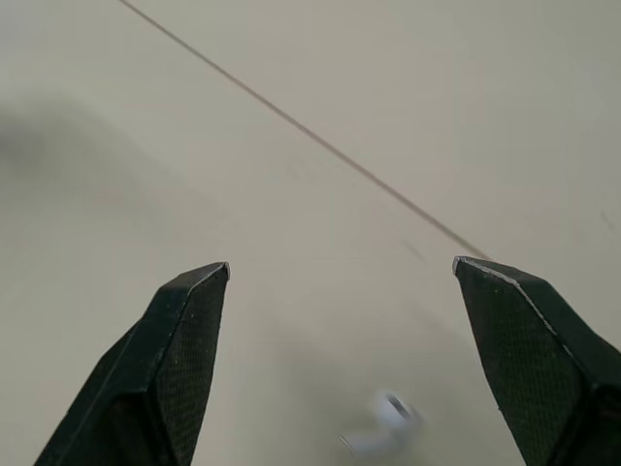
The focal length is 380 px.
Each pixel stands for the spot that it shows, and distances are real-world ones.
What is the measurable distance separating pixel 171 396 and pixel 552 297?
0.070m

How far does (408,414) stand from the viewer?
12.3 cm

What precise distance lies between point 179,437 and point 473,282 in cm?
7.2

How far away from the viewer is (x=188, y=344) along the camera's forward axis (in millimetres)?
70

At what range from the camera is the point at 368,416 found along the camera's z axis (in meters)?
0.123

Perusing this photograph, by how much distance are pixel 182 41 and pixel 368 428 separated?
0.966 feet

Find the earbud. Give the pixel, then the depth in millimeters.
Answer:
(380, 429), 123 millimeters

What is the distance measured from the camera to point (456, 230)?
203mm

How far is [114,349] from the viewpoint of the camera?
0.063m

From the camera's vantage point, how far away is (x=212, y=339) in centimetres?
8.7

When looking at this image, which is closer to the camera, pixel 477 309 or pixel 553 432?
pixel 553 432

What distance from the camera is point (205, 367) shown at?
8.0 centimetres

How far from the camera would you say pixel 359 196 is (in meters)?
0.216

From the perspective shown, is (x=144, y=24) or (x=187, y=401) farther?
(x=144, y=24)

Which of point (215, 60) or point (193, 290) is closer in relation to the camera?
point (193, 290)

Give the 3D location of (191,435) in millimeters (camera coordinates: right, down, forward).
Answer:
(-23, 38, 71)

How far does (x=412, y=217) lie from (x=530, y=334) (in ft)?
0.470

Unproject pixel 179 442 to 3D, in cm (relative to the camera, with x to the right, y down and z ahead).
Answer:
(-2.3, 3.6, 6.5)
